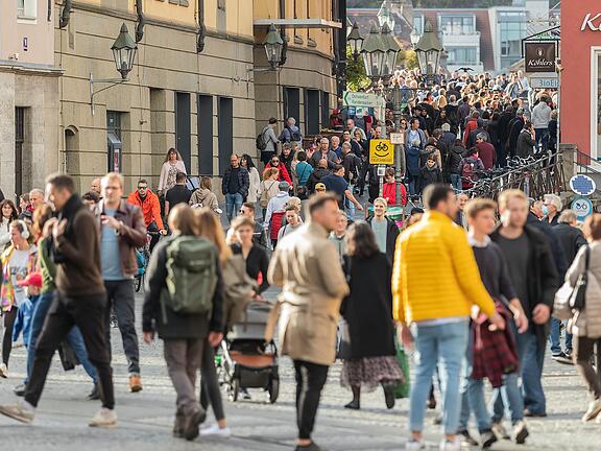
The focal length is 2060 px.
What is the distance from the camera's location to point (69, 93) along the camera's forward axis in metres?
38.9

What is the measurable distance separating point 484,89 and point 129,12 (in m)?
23.8

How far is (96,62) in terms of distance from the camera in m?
40.3

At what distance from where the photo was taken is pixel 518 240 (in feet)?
48.2

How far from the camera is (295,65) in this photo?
185 ft

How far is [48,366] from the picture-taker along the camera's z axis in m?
14.5

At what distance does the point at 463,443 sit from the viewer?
14.1 metres

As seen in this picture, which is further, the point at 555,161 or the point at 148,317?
the point at 555,161

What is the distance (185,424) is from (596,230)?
3.54 meters

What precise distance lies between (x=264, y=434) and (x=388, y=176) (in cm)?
2116

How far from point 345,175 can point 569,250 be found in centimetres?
2193

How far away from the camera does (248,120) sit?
168ft

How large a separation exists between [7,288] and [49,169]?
63.6 ft

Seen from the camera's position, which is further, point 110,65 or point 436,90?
point 436,90

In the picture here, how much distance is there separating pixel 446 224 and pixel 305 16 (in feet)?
151

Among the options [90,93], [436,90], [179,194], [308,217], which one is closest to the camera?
[308,217]

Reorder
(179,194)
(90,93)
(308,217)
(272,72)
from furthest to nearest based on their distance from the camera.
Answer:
(272,72) > (90,93) > (179,194) > (308,217)

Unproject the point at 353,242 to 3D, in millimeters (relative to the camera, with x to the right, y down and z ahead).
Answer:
(385, 126, 15067)

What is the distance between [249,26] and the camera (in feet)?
169

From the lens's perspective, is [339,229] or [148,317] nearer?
[148,317]

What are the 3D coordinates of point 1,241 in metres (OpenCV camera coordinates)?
(-3.61, 0.20, 24.95)

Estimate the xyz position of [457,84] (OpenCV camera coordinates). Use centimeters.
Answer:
(565, -509, 7412)

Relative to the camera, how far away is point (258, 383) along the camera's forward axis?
16.3m
